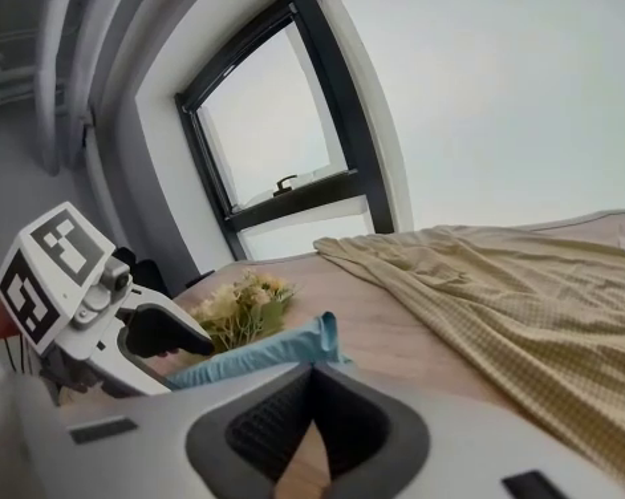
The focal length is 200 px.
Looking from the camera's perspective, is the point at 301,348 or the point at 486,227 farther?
the point at 486,227

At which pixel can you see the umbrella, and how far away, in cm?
[259,355], 15.0 cm

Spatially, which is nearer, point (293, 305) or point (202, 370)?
point (202, 370)

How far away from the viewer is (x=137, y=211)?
1173mm

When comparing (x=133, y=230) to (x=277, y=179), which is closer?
(x=277, y=179)

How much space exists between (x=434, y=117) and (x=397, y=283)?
680 millimetres

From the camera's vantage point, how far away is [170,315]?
0.586 feet

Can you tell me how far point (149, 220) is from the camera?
3.659 feet

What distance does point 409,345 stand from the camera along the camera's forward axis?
18.6cm

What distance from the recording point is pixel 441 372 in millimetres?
144

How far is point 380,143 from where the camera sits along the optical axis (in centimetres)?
67.3

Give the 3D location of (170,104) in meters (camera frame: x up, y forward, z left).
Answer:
(0.901, 0.928, 0.858)

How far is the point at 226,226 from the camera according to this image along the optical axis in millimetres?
1184

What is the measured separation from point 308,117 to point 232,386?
0.964 metres

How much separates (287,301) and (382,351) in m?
0.198

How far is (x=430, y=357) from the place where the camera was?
0.162 meters

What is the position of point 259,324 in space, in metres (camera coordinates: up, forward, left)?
(-0.111, 0.279, 0.079)

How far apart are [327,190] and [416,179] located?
1.178 ft
